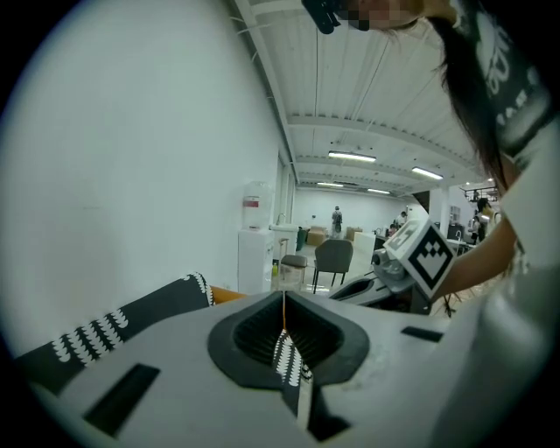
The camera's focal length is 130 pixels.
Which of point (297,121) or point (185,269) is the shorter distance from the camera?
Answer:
Point (185,269) is nearer the lens.
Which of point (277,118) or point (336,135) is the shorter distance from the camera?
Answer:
Point (277,118) is nearer the lens.
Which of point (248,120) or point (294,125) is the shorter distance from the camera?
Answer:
Point (248,120) is nearer the lens.
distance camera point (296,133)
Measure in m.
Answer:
Point (296,133) sits about 2.66 m away.
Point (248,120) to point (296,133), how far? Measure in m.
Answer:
Approximately 1.96 m.
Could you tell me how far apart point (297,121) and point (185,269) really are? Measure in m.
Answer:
They're about 2.76 m apart.
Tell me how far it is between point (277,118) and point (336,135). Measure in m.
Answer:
They're about 1.34 m apart.
